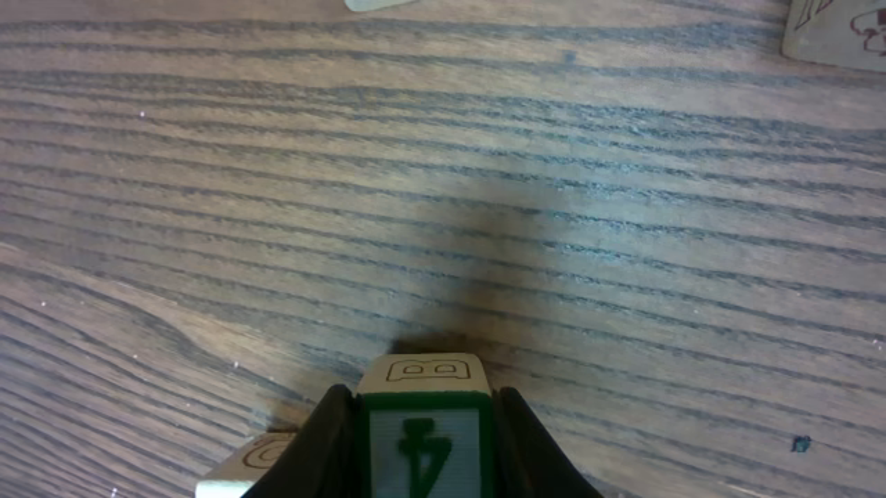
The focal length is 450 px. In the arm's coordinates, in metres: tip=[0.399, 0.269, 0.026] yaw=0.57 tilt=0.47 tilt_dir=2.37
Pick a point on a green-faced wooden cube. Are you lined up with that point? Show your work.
Green-faced wooden cube: pixel (425, 408)
Spot straight below the gripper: (437, 411)
Gap right in the image: about -0.001 m
Gap up in the image: about 0.004 m
Image right, in the arm's axes = (cos(yaw), sin(yaw)) = (cos(0.57), sin(0.57)) = (0.842, 0.540)
Image up, in the arm's axes = (-sin(yaw), cos(yaw)) = (-0.540, 0.842)
Move = gap right * image right + gap up * image up = -0.001 * (0.842, 0.540) + 0.004 * (-0.540, 0.842) = (-0.003, 0.003) m
New position = tip + move = (0.399, 0.269) + (-0.003, 0.003) = (0.396, 0.272) m
Length of the move = sqrt((-0.003)^2 + 0.003^2) = 0.004 m
Lined up (within 0.02 m)? 0.004 < 0.02, so yes
